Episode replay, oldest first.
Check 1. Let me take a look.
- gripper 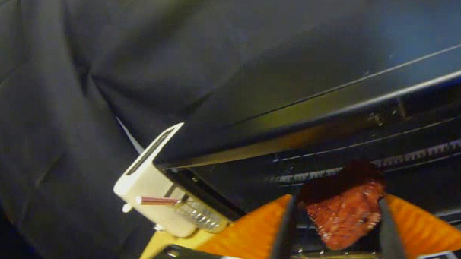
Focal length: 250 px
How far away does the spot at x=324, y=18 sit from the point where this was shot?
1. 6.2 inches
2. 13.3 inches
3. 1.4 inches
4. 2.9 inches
2.
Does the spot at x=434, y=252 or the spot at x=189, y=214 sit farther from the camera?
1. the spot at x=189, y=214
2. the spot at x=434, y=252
1.
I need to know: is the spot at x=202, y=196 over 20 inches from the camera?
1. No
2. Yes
1.
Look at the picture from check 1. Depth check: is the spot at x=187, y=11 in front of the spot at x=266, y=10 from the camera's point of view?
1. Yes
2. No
2.
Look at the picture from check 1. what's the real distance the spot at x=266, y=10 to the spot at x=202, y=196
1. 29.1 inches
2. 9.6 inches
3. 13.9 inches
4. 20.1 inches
3.
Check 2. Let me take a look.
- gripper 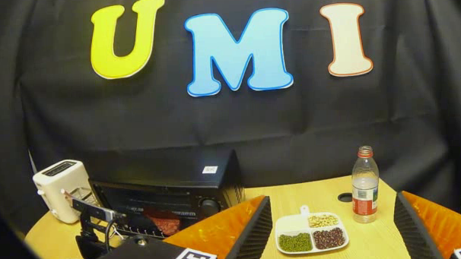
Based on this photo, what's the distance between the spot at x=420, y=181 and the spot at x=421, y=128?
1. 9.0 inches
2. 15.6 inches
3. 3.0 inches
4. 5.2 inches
1.
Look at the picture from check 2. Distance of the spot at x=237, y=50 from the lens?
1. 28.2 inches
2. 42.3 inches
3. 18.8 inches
1.
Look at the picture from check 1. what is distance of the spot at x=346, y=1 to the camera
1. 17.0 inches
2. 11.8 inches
2.
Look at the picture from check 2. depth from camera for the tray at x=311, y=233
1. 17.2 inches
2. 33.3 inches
1.
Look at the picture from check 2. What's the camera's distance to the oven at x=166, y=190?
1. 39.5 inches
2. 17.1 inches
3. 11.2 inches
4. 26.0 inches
2.
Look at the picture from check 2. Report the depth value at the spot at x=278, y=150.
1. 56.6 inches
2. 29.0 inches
2.
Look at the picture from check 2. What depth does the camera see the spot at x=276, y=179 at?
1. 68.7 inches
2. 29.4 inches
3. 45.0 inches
2.
